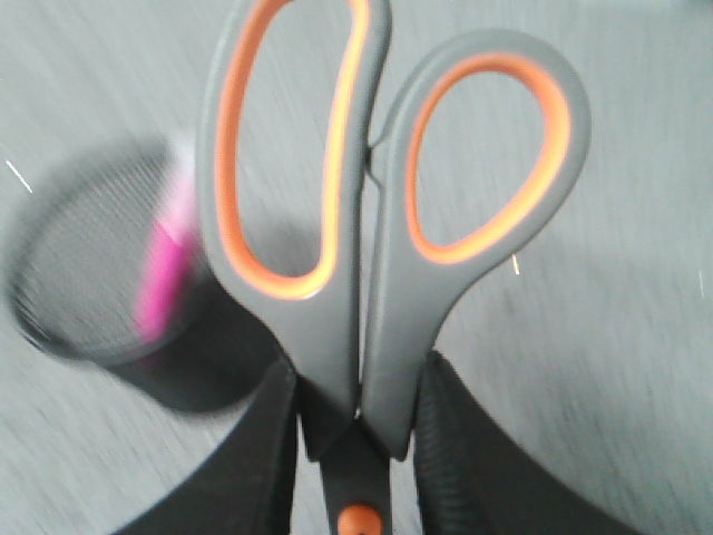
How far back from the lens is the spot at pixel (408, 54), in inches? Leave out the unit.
15.4
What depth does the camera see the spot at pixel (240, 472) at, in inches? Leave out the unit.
2.9
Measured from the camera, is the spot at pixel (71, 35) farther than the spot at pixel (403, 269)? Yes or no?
yes
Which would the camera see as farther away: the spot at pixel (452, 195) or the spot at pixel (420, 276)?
spot at pixel (452, 195)
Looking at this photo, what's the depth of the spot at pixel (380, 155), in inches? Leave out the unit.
4.8
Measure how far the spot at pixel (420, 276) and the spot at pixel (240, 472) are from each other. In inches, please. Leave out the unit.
2.5
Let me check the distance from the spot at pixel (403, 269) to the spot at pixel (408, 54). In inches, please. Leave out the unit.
12.0
